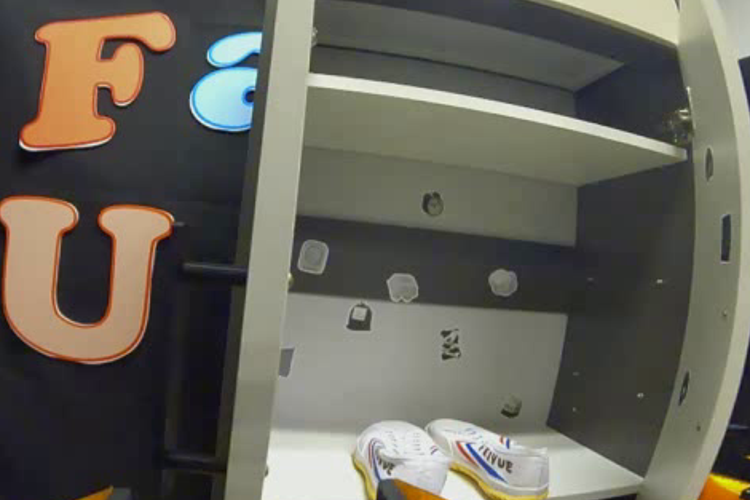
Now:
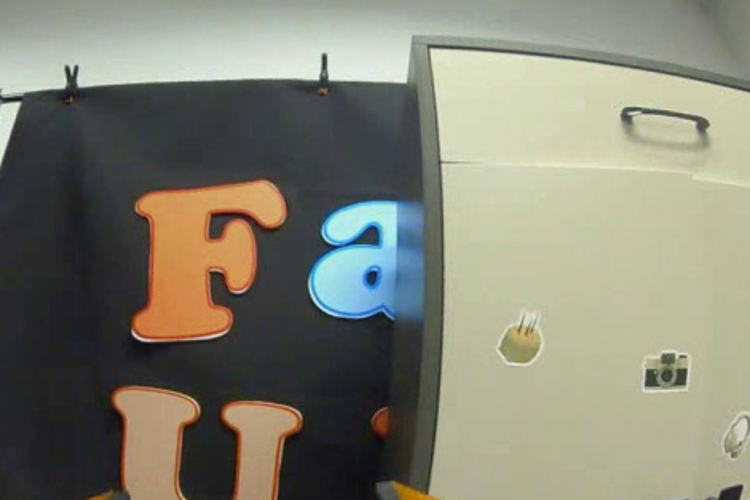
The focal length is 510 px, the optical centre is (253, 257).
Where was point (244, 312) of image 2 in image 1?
[126, 122]
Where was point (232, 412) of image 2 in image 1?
[108, 217]
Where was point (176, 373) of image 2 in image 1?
[58, 181]
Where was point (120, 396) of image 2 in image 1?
[5, 208]
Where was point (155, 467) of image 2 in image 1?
[34, 280]
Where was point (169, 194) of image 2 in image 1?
[68, 23]
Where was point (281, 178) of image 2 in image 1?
[175, 11]
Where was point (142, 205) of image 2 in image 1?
[42, 33]
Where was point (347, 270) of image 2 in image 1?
[227, 89]
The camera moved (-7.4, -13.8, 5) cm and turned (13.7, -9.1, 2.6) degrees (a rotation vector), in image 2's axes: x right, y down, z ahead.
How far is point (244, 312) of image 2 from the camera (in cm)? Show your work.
Same point in image 1: (126, 122)
Lens distortion: too large to triangulate
Depth by eye: about 84.6 cm
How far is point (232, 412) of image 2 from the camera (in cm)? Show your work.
Same point in image 1: (108, 217)
Lens distortion: too large to triangulate
Depth by eye: about 80.2 cm
